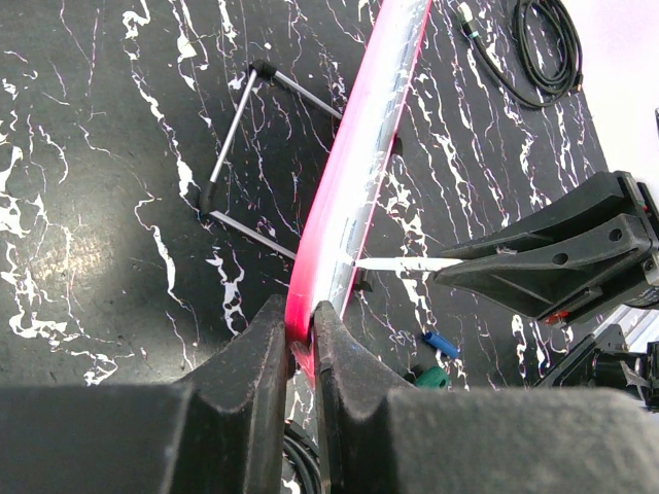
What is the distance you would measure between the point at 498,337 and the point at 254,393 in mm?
515

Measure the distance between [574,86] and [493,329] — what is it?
46.3 cm

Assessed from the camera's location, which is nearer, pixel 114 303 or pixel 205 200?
pixel 114 303

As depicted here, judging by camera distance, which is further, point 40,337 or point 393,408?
point 40,337

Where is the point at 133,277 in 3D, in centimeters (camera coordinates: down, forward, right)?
(2.1, 30.6, -13.8)

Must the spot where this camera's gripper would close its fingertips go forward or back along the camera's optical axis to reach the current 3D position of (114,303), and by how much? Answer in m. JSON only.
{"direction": "forward", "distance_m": 0.147}

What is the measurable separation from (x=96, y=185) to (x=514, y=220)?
0.493 meters

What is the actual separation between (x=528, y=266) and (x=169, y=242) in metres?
0.249

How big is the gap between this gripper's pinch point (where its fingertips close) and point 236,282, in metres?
0.212

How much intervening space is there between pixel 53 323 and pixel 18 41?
7.48 inches

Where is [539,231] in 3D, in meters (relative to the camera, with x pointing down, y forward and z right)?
(-0.010, 0.301, 0.138)

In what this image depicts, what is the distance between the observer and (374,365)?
0.087m

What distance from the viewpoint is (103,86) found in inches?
12.33

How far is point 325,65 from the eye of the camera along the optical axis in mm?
441

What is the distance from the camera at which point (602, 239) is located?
26.8cm

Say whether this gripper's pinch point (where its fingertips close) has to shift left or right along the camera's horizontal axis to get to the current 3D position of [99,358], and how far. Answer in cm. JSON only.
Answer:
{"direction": "left", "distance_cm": 14.2}

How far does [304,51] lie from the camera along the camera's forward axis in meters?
0.427

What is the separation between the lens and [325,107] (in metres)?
0.430

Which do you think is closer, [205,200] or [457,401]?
[457,401]

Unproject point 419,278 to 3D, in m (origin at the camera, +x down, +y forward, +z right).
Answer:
(0.033, 0.469, 0.093)

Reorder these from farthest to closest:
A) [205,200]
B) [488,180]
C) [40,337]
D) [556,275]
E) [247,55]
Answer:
1. [488,180]
2. [247,55]
3. [205,200]
4. [556,275]
5. [40,337]

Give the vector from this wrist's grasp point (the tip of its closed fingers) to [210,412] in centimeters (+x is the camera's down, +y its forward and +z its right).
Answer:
(-0.4, -11.0, 0.0)

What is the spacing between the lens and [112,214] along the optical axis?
304mm

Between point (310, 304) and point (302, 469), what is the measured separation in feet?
0.955

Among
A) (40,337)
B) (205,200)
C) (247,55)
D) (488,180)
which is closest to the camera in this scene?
(40,337)

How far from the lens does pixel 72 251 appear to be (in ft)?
0.937

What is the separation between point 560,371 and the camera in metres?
0.581
